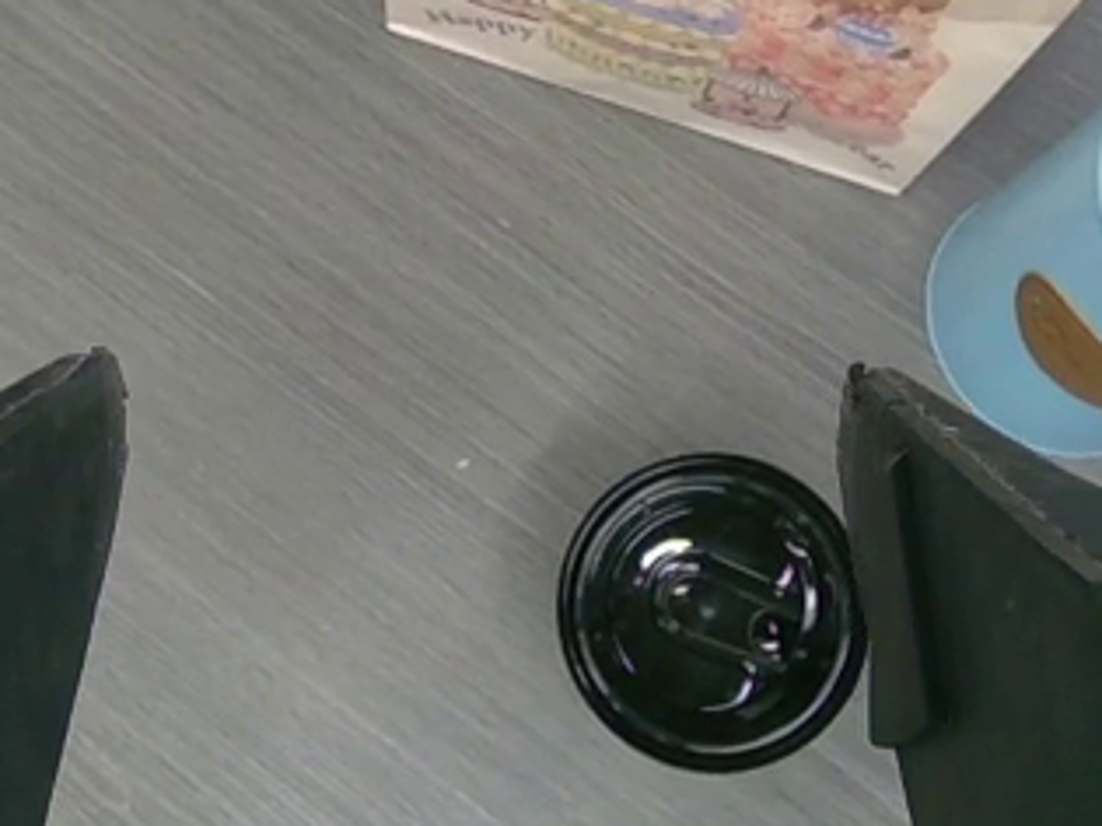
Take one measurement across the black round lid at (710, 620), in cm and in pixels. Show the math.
True span ≈ 8.9 cm
Edge pixels: (676, 459), (741, 767)
Apparent span = √((741 - 676)² + (767 - 459)²) = 315 px
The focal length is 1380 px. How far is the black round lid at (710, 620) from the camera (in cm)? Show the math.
Distance = focal length × true span / apparent span = 1380 × 8.9 / 315 = 39.0 cm
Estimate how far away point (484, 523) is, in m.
0.483
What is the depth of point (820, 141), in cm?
51.2
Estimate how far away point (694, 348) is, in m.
0.508
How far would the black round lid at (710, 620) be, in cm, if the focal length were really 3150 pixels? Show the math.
Distance = focal length × true span / apparent span = 3150 × 8.9 / 315 = 89.0 cm
